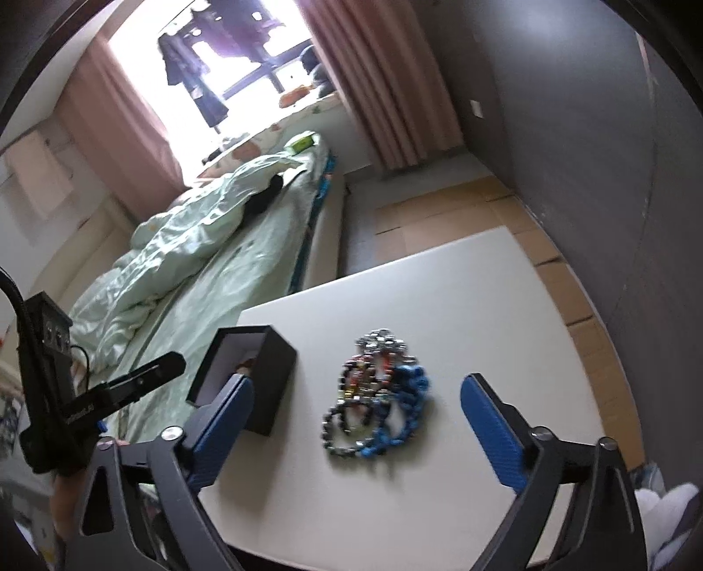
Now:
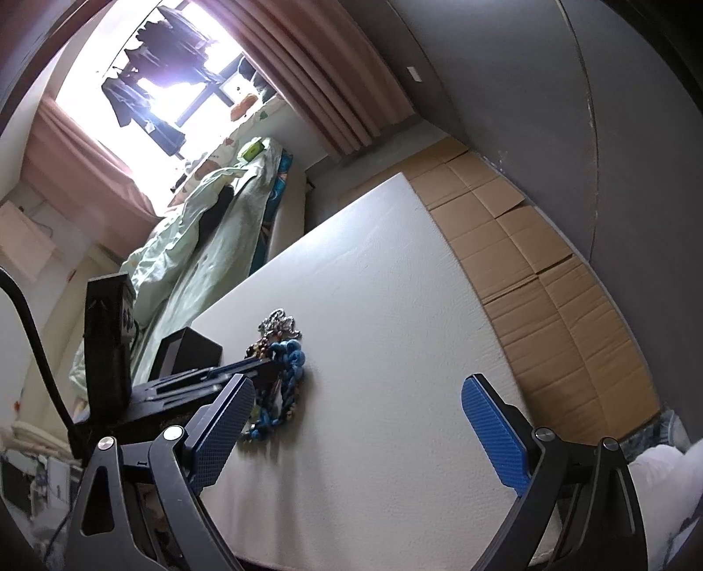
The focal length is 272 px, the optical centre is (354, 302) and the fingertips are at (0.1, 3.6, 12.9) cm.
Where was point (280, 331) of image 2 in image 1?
[393, 352]
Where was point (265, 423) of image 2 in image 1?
[384, 442]
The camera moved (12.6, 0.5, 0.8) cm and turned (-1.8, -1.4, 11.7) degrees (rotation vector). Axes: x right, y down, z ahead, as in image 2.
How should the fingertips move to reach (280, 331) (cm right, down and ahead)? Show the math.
Same point in image 1: (393, 352)
Lens distortion: small
Without the rotation = (393, 352) rotated by (1.8, 1.4, -11.7) degrees = (408, 334)
Parallax in x = 408 - 280 = 128 px
Pixels from centre = 408 - 354 = 54 px
Depth = (focal length * move right - pixels from centre * move ahead) / parallax = (272 * 12.6 - 54 * 0.8) / 128 = (3427.2 - 43.2) / 128 = 3384 / 128 = 26.4 cm
Right of the camera ≈ -7.5 cm
Down from the camera ≈ 2.9 cm
From the fingertips = (right, down, depth) - fingertips = (-7.5, 2.9, 26.4) - (0.1, 3.6, 12.9) = (-7.6, -0.7, 13.5) cm
Would the fingertips close on that exact spot? no
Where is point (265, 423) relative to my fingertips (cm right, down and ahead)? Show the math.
Same point in image 1: (384, 442)
Lens distortion: too large to triangulate
Depth by eye ≈ 20.0 cm
Right of the camera ≈ -7.4 cm
Down from the camera ≈ 10.0 cm
From the fingertips = (right, down, depth) - fingertips = (-7.4, 10.0, 20.0) - (0.1, 3.6, 12.9) = (-7.5, 6.4, 7.1) cm
Would the fingertips close on that exact spot? no
